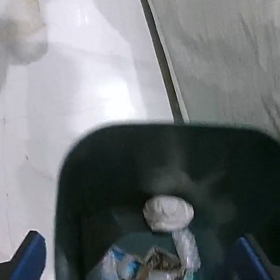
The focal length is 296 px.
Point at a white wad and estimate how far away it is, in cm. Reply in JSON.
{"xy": [167, 213], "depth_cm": 45.5}
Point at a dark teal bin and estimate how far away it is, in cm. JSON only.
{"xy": [179, 131], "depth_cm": 26.3}
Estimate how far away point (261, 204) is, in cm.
32.1
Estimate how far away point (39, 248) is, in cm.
10.2
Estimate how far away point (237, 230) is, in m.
0.388
